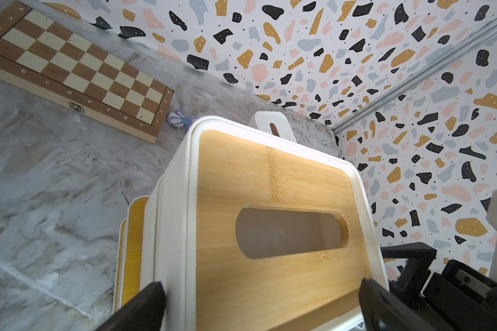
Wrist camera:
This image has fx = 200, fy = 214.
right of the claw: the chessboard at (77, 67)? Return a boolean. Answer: False
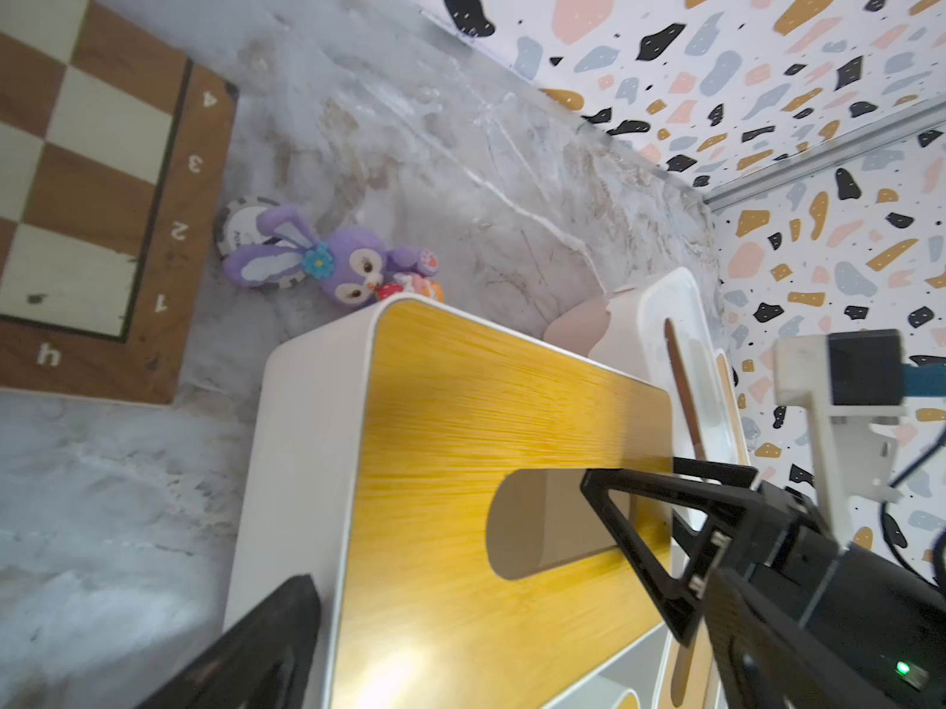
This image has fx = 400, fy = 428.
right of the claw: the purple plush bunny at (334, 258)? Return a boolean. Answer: False
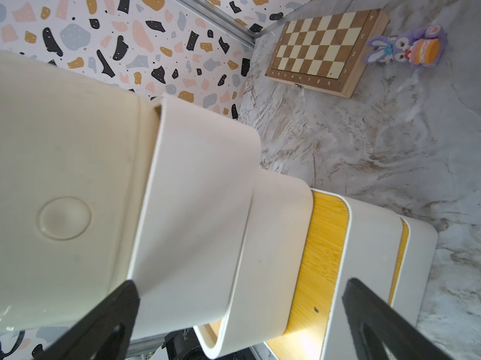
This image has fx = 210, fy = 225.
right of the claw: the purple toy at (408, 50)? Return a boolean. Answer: True
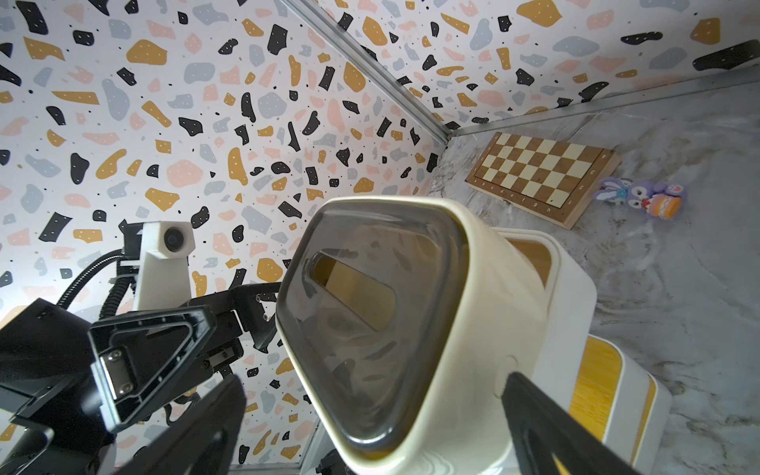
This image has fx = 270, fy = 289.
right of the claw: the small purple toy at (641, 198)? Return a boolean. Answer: True
